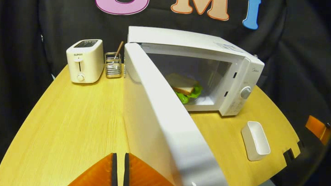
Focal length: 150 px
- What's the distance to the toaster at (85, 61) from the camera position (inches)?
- around 19.2 inches
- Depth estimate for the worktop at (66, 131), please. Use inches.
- around 12.7 inches
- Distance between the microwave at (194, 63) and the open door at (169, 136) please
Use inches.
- around 20.1 inches
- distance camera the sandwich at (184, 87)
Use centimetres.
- around 50.3 centimetres
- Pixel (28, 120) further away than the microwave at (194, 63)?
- no
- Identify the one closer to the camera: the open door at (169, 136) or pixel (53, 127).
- the open door at (169, 136)
